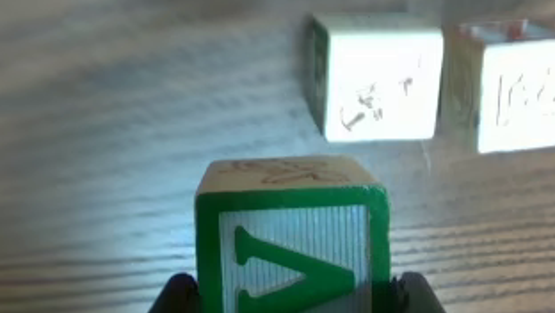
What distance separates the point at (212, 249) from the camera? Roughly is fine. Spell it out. Eighty-nine millimetres
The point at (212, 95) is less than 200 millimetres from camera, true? Yes
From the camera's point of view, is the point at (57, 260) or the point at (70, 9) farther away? The point at (57, 260)
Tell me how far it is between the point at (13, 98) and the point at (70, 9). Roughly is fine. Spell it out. Thirty-one millimetres
